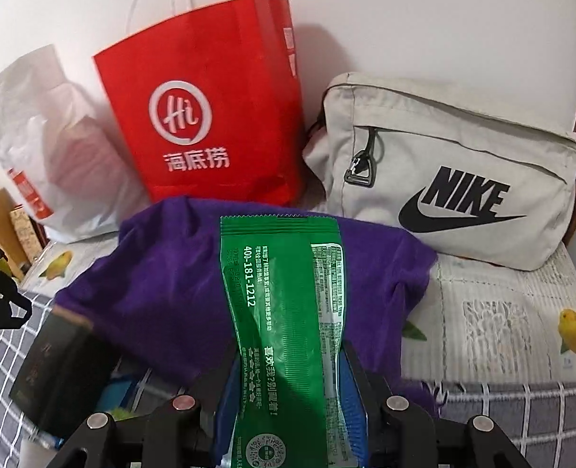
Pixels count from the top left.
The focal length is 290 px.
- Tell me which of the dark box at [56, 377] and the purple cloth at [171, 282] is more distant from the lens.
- The purple cloth is farther.
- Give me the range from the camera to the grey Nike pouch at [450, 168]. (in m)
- The camera is 0.253 m from the grey Nike pouch at [450, 168].
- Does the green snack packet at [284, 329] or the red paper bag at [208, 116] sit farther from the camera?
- My answer is the red paper bag.
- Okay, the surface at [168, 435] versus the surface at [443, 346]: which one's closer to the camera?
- It's the surface at [168, 435].
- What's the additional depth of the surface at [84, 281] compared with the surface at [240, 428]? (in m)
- 0.182 m behind.
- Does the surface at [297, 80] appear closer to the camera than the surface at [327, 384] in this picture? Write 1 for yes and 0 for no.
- 0
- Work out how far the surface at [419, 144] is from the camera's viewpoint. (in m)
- The depth is 0.261 m.
